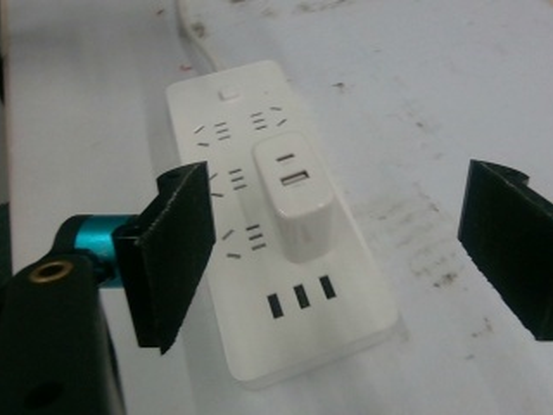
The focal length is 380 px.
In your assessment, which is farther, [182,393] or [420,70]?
[420,70]

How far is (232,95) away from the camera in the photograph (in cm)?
27.1

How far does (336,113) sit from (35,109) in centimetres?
24.9

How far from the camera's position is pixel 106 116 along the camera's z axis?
1.034ft

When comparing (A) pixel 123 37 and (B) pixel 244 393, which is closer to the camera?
(B) pixel 244 393

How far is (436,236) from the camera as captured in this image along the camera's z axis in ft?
0.755

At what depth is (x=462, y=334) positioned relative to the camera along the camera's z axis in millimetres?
198

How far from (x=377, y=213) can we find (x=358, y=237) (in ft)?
0.157

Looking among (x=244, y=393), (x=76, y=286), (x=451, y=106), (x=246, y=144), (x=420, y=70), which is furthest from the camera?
(x=420, y=70)

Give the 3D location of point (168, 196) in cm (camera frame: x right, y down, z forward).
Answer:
(-2.5, -0.3, 9.1)

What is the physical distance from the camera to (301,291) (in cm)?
19.0

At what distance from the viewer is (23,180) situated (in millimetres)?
287

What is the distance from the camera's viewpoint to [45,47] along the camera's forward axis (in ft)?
1.228

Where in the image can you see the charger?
[299,194]

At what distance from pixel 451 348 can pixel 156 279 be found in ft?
0.580

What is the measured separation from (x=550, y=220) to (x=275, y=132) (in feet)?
0.629

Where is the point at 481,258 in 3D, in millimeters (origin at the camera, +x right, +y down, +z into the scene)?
(59, 15, 104)

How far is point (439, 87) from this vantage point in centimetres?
30.1
